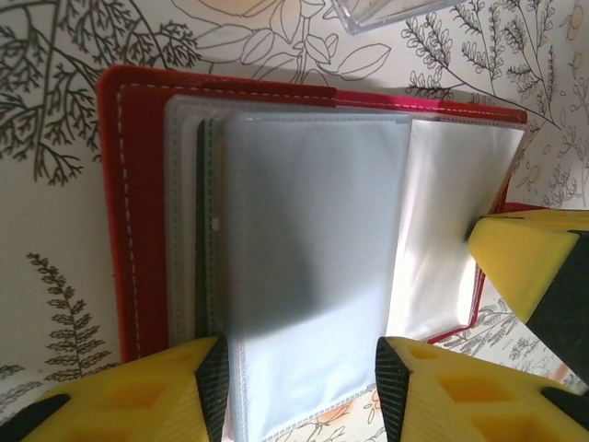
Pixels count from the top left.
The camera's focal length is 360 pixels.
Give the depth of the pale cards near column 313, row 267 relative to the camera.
9.6 cm
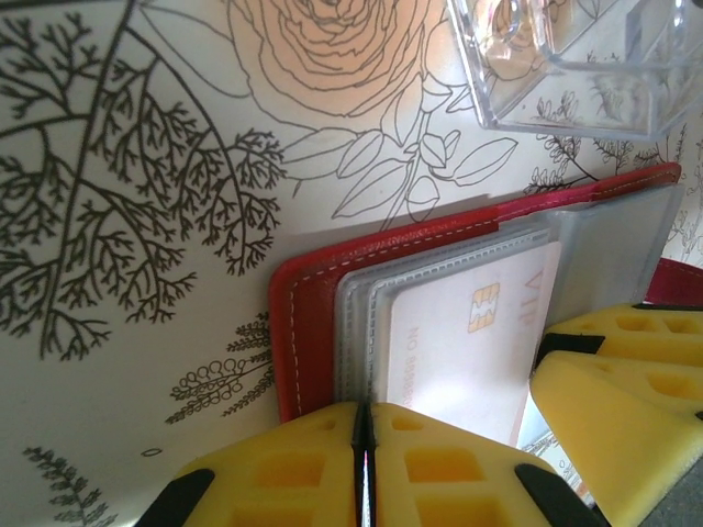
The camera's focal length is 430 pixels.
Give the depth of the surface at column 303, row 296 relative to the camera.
7.7 cm
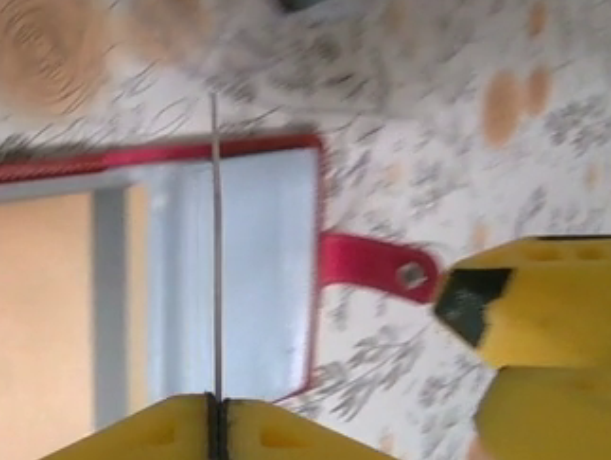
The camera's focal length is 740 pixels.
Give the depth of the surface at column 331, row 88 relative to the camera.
28.5 cm
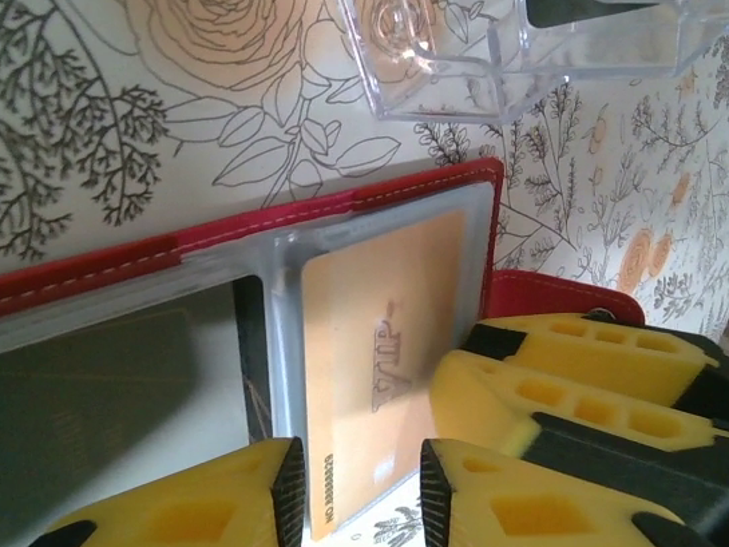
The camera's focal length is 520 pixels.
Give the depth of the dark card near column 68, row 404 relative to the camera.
9.0 cm
